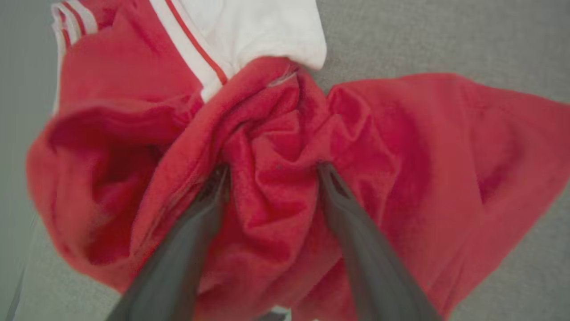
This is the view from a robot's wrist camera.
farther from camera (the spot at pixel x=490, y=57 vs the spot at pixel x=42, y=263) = The spot at pixel x=42, y=263
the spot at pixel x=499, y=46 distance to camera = 15.8 cm
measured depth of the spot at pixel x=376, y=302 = 5.3 cm
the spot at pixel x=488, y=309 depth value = 13.0 cm
